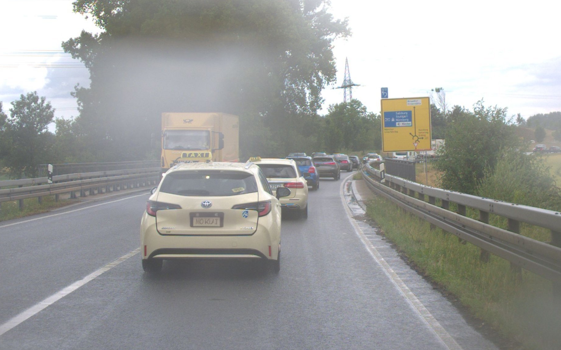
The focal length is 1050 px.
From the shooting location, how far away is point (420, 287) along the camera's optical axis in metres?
12.1

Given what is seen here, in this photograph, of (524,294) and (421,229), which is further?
(421,229)

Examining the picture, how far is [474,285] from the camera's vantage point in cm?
1163

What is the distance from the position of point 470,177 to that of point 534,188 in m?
2.13

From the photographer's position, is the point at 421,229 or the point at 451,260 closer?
the point at 451,260

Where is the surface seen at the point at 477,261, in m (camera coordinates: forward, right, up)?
(12.91, 2.42, -1.05)

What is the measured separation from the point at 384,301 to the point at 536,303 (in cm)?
159

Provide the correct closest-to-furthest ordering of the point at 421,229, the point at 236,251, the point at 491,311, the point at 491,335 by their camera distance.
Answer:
1. the point at 491,335
2. the point at 491,311
3. the point at 236,251
4. the point at 421,229

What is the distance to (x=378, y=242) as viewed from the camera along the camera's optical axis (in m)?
18.9

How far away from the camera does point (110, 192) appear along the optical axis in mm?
38795

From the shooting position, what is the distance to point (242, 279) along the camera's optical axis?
12.8m

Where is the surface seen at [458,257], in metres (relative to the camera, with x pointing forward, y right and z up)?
(14.58, 2.46, -1.14)

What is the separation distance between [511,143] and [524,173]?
2.73m

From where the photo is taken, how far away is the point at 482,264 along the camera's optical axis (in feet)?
43.9

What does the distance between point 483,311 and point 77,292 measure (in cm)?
453

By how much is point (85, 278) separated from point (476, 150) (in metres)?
16.7

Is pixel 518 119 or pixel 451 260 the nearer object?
pixel 451 260

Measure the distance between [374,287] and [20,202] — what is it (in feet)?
57.6

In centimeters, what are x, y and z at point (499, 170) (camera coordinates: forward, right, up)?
(2750, 572, 11)

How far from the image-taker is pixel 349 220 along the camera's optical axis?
25066 millimetres

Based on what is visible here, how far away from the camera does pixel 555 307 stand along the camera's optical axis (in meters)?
10.3

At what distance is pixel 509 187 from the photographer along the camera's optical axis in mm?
24413

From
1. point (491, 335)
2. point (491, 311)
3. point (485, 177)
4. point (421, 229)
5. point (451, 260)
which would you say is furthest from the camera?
point (485, 177)
